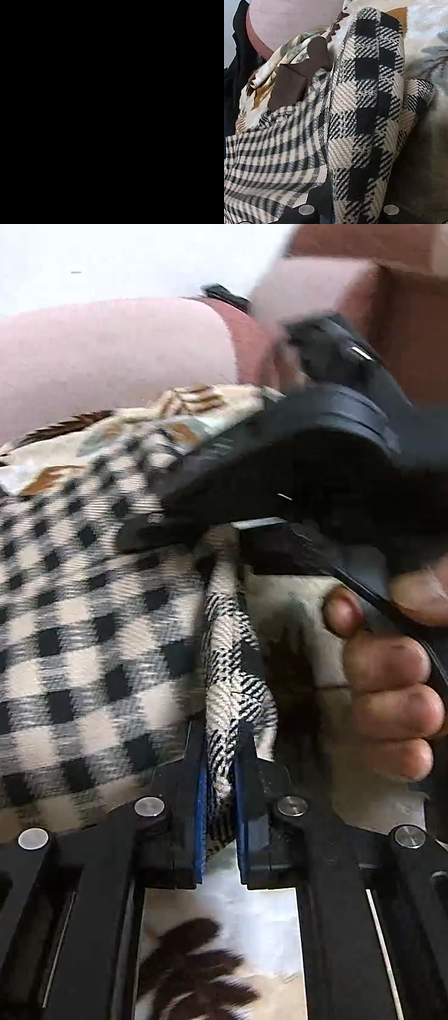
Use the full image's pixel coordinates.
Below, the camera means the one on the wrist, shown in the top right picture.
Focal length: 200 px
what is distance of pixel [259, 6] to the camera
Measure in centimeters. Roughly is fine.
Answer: 48
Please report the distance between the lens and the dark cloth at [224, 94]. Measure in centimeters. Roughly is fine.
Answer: 61
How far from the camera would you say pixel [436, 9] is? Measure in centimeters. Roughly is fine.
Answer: 18
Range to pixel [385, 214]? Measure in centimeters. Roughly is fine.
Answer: 8
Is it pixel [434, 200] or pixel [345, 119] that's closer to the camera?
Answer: pixel [345, 119]
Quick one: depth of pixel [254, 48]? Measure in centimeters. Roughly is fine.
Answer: 62
